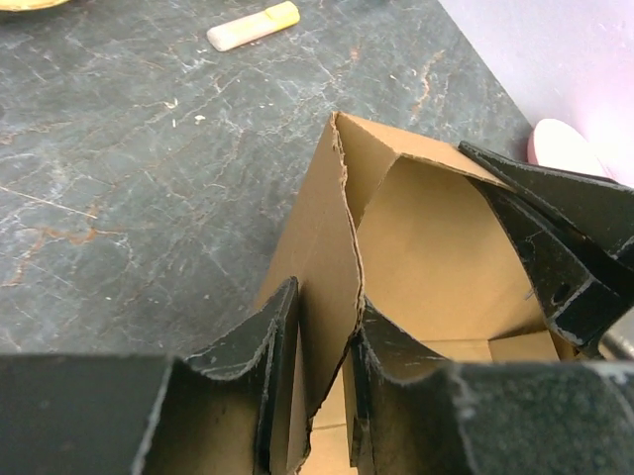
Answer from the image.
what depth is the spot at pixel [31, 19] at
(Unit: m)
Roughly 0.290 m
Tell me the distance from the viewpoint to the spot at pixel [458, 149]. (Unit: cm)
Roughly 20.6 cm
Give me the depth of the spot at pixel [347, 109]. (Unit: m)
Roughly 0.421 m
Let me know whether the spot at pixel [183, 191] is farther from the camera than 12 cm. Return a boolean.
True
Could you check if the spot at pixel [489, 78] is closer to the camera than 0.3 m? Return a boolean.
False
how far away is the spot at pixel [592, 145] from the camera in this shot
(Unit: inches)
Roughly 24.4 in
